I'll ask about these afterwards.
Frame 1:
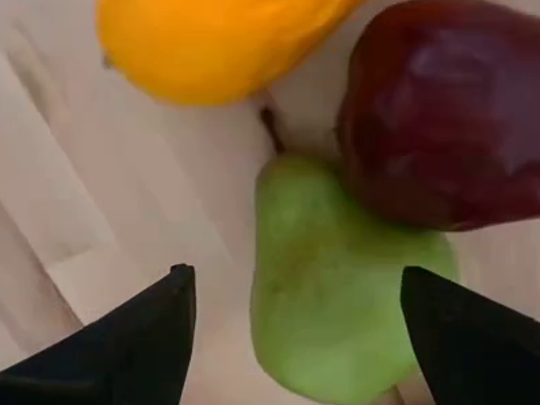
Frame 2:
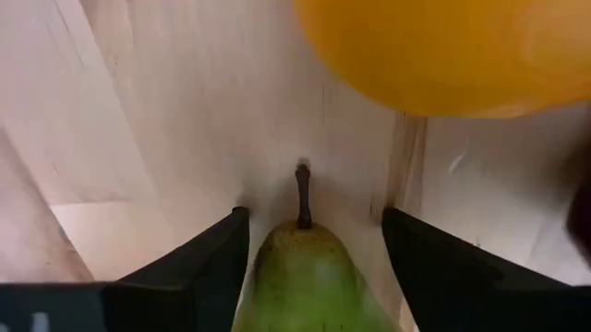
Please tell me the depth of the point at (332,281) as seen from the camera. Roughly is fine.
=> 4 inches from the camera.
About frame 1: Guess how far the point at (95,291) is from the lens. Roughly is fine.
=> Somewhere near 9 inches.
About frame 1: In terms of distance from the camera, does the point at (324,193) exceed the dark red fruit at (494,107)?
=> yes
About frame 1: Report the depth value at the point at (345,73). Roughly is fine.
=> Its depth is about 7 inches.
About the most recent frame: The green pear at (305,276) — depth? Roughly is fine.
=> Close to 4 inches.
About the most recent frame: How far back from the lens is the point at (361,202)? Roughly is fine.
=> Maybe 4 inches.
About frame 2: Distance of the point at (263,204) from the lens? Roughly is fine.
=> It's 4 inches away.
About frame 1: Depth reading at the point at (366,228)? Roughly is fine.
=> I'd say 5 inches.
